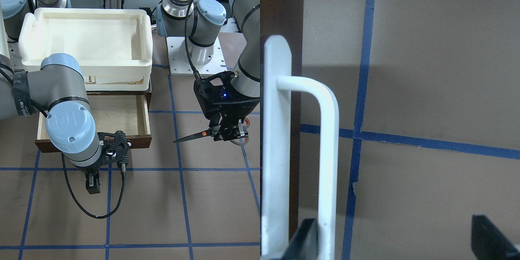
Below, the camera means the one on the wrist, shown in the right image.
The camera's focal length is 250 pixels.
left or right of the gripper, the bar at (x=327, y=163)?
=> Left.
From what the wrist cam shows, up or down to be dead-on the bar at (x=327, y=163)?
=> Up.
